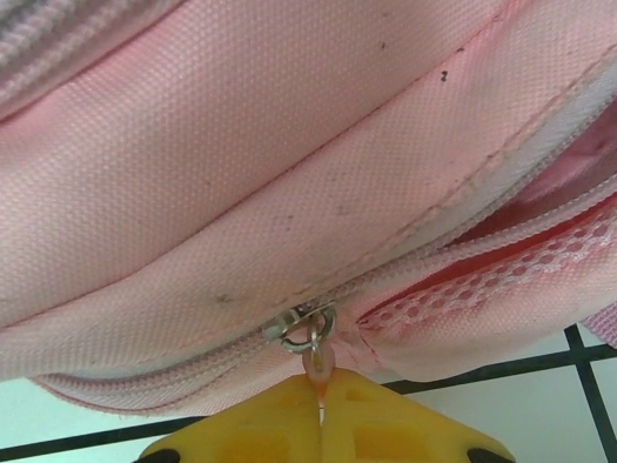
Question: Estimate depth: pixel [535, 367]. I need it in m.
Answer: 0.131 m

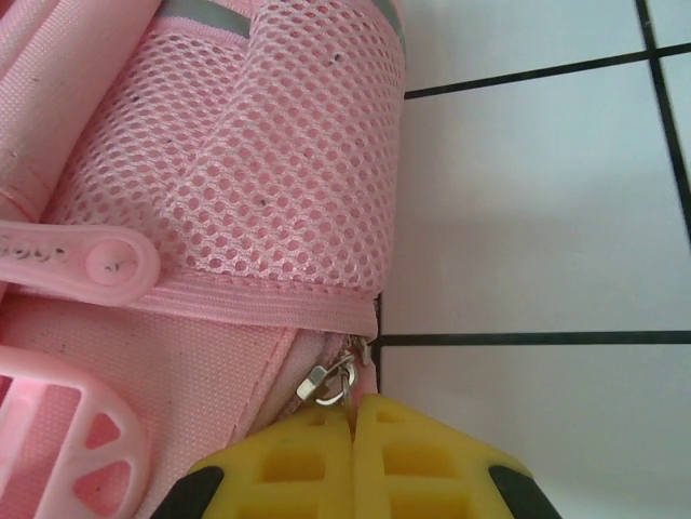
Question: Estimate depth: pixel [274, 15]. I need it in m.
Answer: 0.104 m

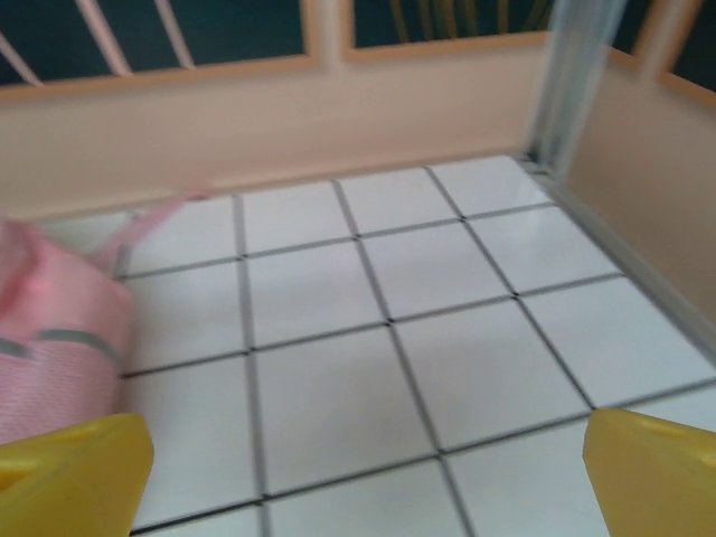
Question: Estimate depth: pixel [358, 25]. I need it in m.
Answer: 0.404 m

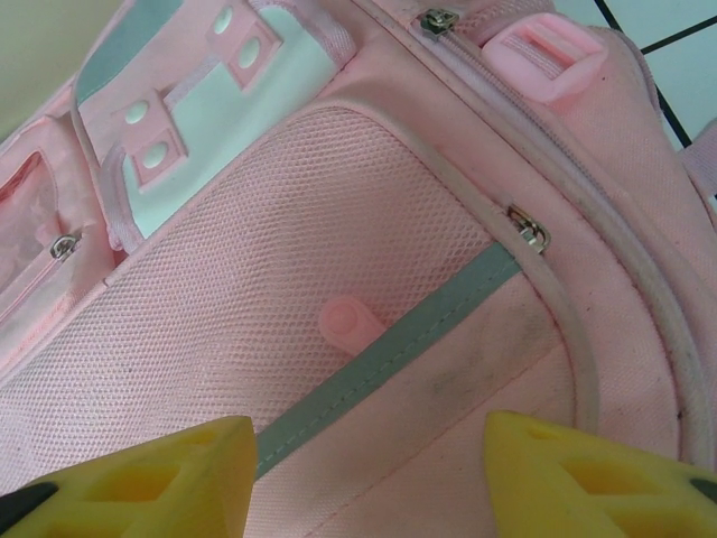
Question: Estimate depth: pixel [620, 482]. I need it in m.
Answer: 0.069 m

